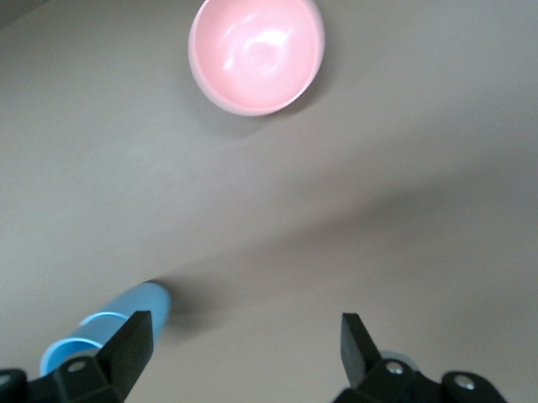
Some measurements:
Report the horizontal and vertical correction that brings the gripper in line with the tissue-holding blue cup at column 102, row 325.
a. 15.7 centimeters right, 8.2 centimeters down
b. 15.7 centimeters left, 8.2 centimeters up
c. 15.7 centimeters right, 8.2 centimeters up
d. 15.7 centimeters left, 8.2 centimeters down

d

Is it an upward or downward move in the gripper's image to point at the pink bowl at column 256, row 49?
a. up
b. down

a

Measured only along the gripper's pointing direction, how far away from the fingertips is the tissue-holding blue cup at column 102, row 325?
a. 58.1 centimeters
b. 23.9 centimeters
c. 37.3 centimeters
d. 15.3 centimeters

d

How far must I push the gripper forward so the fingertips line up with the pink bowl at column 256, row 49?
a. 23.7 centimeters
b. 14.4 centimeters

a

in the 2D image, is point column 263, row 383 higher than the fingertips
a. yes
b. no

b

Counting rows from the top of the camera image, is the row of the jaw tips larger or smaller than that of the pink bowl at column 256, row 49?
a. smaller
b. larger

b

